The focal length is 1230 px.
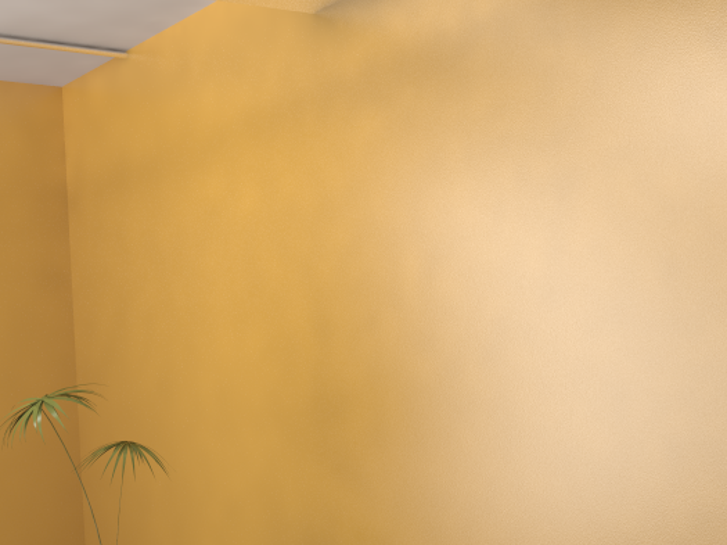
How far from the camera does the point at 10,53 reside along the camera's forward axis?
29.5 feet

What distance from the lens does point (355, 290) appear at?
7.14m

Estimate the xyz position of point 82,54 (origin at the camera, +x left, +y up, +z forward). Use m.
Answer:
(2.14, 1.66, 9.20)

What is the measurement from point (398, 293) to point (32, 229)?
4053 millimetres

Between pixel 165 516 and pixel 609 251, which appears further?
pixel 165 516

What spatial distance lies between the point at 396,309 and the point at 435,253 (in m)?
0.44

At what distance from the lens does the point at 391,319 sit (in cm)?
690

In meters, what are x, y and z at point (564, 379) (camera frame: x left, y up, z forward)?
(-0.95, -0.51, 5.95)

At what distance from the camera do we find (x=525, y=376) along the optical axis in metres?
6.14

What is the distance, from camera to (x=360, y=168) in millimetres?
7103

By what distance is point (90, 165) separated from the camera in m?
9.64

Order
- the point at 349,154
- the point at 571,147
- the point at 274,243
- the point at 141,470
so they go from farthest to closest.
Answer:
the point at 141,470
the point at 274,243
the point at 349,154
the point at 571,147

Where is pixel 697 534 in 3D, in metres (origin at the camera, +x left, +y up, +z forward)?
(-1.42, -1.12, 5.40)

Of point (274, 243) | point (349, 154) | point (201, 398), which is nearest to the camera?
point (349, 154)

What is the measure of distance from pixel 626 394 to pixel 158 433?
4163mm

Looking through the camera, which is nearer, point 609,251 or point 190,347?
point 609,251

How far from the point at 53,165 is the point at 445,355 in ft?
15.2

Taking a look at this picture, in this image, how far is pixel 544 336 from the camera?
6.05m

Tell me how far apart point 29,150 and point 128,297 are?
162cm

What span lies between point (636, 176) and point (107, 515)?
17.9 feet

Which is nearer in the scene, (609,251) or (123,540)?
(609,251)

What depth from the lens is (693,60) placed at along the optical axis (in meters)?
5.39

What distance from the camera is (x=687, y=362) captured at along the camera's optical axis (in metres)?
5.43
